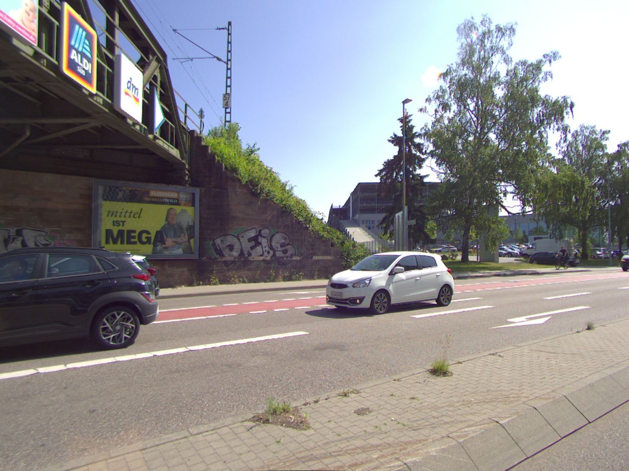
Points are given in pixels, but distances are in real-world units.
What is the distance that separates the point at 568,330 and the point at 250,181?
14.2 metres

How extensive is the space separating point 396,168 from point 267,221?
2518 cm

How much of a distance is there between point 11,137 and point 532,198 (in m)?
31.9

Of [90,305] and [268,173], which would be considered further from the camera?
[268,173]

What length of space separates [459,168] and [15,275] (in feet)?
111

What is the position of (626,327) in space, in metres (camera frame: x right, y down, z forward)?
(4.84, 1.38, 6.12)

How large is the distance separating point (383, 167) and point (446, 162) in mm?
6505

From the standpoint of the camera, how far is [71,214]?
13670mm

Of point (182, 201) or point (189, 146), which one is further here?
point (189, 146)

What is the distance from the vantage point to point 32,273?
5530mm

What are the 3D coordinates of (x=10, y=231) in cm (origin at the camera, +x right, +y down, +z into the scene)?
(-1011, -13, 1263)

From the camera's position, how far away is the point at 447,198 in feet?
114

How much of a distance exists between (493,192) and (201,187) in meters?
24.9

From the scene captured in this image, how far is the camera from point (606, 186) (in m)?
42.8

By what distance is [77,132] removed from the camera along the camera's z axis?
1368 centimetres

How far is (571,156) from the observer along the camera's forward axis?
5025 cm

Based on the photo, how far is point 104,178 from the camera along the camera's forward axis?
46.0 ft

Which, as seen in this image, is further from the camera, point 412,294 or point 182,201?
point 182,201

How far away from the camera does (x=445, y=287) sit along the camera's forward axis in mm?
11064

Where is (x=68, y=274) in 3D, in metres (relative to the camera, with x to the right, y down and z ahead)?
(-4.49, 0.69, 6.95)

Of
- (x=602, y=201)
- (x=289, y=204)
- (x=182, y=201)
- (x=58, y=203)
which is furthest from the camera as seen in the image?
(x=602, y=201)

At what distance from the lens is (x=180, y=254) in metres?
15.5

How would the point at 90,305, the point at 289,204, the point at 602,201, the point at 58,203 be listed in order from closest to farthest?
the point at 90,305, the point at 58,203, the point at 289,204, the point at 602,201
